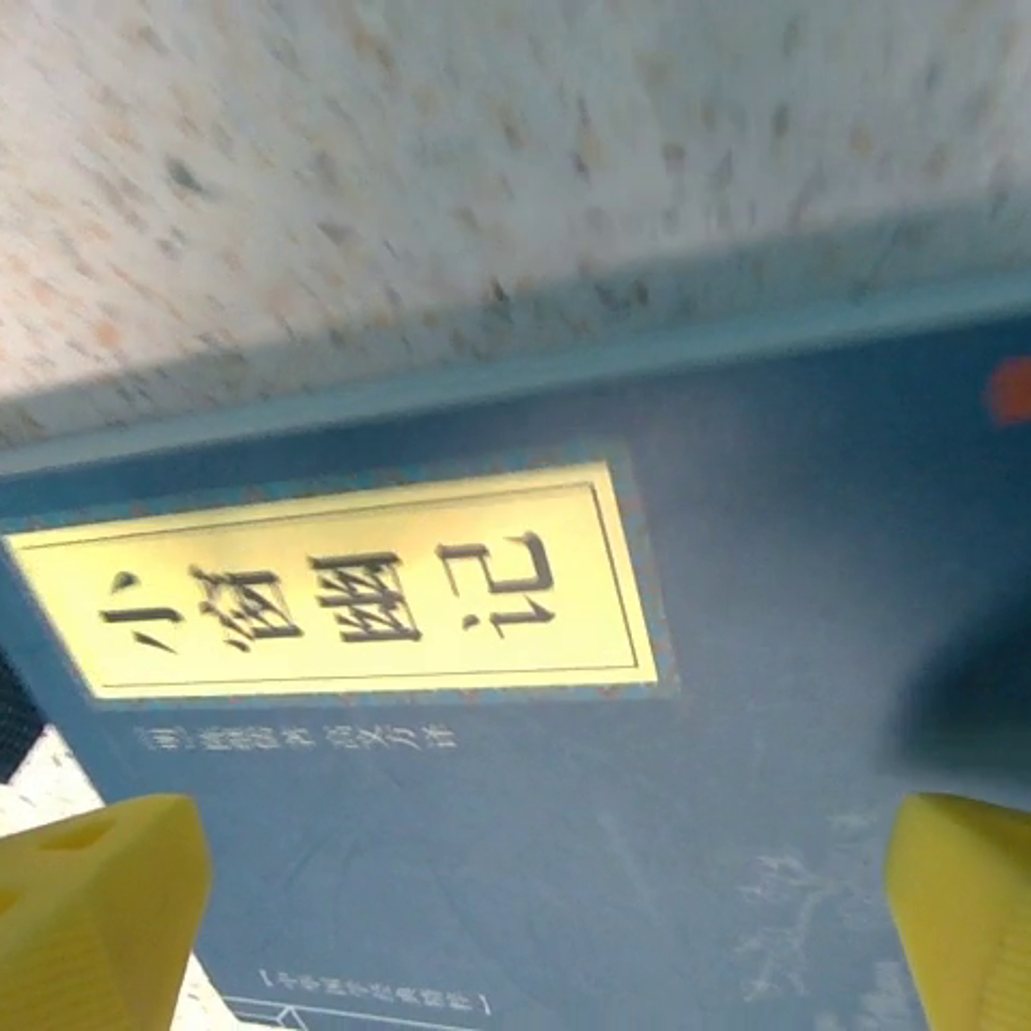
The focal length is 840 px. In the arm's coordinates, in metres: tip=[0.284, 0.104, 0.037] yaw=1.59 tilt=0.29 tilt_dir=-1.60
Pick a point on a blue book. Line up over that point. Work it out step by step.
Blue book: pixel (744, 688)
Where the gripper would land: (585, 727)
Error right in the picture ≈ 0.019 m
Error up in the picture ≈ 0.010 m
Picture right, in the arm's axes = (cos(yaw), sin(yaw)) = (cos(1.59), sin(1.59)) = (-0.019, 1.000)
Picture up, in the arm's axes = (-sin(yaw), cos(yaw)) = (-1.000, -0.019)
Move = error right × picture right + error up × picture up = 0.019 × (-0.019, 1.000) + 0.010 × (-1.000, -0.019) = (-0.010, 0.019) m
Target = tip + move = (0.284, 0.104) + (-0.010, 0.019) = (0.274, 0.123) m
Length of the move = √((-0.010)² + 0.019²) = 0.021 m
Lined up before moving (within 0.02 m)? 0.021 ≥ 0.02, so no
